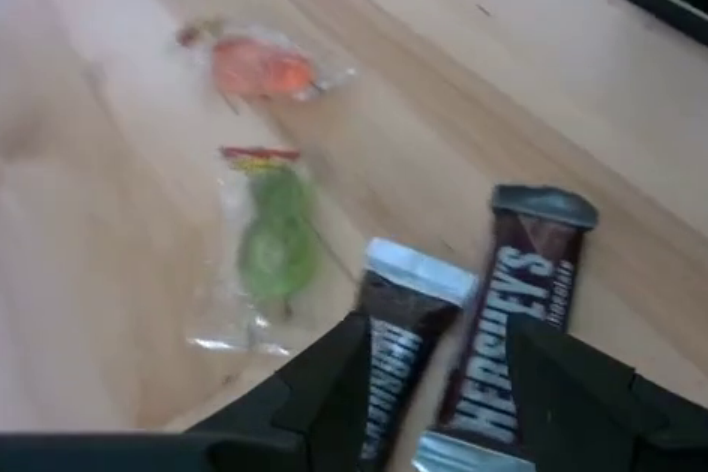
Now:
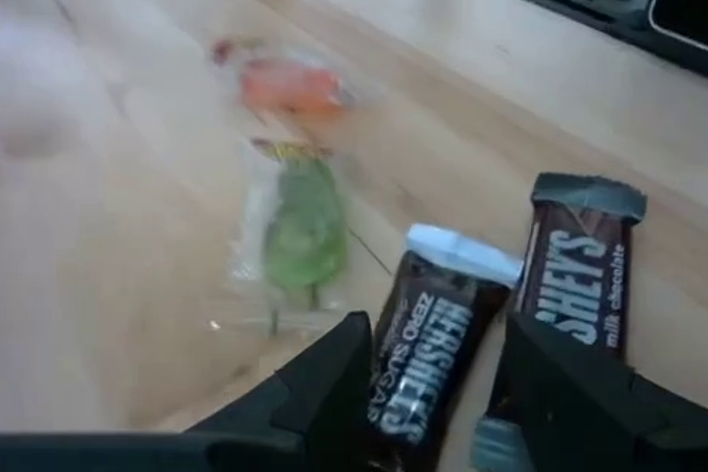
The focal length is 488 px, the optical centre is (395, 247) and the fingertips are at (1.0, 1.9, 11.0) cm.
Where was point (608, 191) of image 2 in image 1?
[561, 202]
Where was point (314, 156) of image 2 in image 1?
[281, 165]
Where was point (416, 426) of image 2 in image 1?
[366, 444]
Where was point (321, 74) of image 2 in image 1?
[292, 58]
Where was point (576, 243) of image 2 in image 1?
[524, 261]
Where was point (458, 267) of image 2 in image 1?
[413, 285]
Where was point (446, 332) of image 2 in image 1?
[395, 358]
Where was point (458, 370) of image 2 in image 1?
[405, 394]
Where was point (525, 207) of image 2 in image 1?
[485, 213]
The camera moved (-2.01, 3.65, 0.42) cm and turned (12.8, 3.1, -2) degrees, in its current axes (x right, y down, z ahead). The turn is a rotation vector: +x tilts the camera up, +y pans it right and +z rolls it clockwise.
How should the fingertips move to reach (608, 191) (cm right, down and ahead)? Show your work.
Match in image 1: (561, 202)
Lens distortion: small
With the camera's turn undone = (561, 202) rotated by (-12.8, -3.1, 2) degrees = (532, 317)
Parallax in y = 317 - 191 = 126 px
Pixels from centre = 317 - 247 = 70 px
Depth = (focal length * move down - pixels from centre * move ahead) / parallax = (488 * 3.65 - 70 * 0.42) / 126 = (1781.2 - 29.4) / 126 = 1751.8 / 126 = 13.9 cm
Right of the camera = (x - centre x) * depth / focal length = (608 - 395) * 13.9 / 488 = 6.1 cm
Down from the camera = (y - centre y) * depth / focal length = (191 - 247) * 13.9 / 488 = -1.6 cm
From the fingertips = (right, down, depth) - fingertips = (6.1, -1.6, 13.9) - (1.0, 1.9, 11.0) = (5.1, -3.5, 2.9) cm
Between the fingers? no
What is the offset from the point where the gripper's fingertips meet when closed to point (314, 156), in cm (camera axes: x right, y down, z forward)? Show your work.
Match in image 1: (281, 165)
Lens distortion: small
With the camera's turn undone = (281, 165) rotated by (-12.8, -3.1, 2) degrees = (255, 270)
Parallax in y = 270 - 156 = 114 px
Pixels from centre = 270 - 247 = 23 px
Depth = (focal length * move down - pixels from centre * move ahead) / parallax = (488 * 3.65 - 23 * 0.42) / 114 = (1781.2 - 9.66) / 114 = 1771.54 / 114 = 15.5 cm
Right of the camera = (x - centre x) * depth / focal length = (314 - 395) * 15.5 / 488 = -2.6 cm
Down from the camera = (y - centre y) * depth / focal length = (156 - 247) * 15.5 / 488 = -2.9 cm
From the fingertips = (right, down, depth) - fingertips = (-2.6, -2.9, 15.5) - (1.0, 1.9, 11.0) = (-3.6, -4.8, 4.5) cm
Between the fingers? no
